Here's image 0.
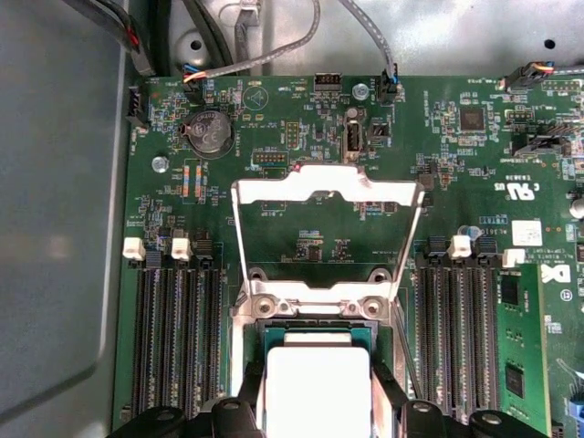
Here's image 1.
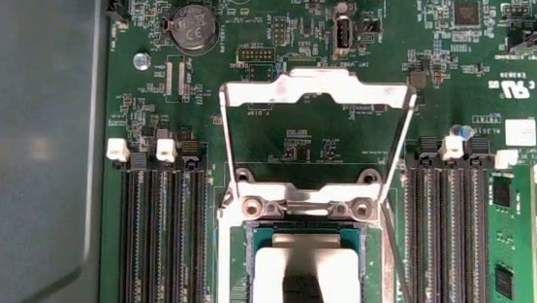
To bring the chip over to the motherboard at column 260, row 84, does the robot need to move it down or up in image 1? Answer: Down
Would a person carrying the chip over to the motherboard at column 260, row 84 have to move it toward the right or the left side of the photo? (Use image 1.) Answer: Left
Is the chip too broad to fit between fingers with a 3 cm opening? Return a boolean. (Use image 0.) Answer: False
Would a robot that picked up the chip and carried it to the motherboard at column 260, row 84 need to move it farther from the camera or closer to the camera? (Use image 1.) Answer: Closer
